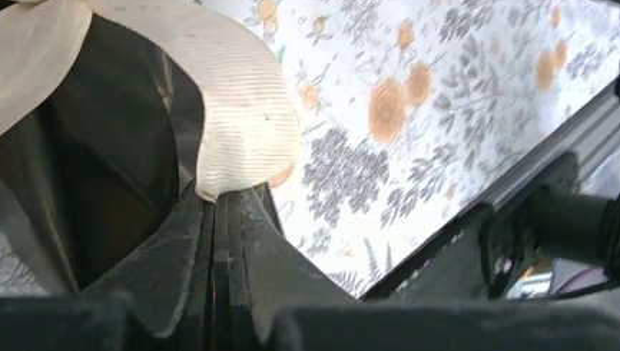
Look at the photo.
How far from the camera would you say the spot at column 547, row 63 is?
0.607 meters from the camera.

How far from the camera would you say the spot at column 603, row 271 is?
0.560 meters from the camera.

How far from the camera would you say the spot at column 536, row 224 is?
0.580 meters from the camera.

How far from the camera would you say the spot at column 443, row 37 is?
0.456 meters from the camera.

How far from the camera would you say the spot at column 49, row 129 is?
0.173 meters from the camera.

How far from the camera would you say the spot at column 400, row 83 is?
0.420 meters from the camera.

